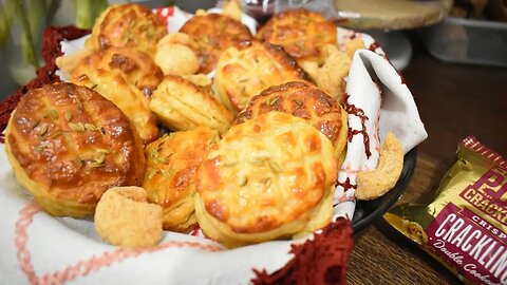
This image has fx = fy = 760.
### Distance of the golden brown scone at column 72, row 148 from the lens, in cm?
33.2 centimetres

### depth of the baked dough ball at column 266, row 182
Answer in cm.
31.6 centimetres

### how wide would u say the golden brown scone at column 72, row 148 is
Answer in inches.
2.5 inches

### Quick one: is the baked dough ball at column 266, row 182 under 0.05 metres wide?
No

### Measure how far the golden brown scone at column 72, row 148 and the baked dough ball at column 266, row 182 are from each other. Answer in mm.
88 millimetres

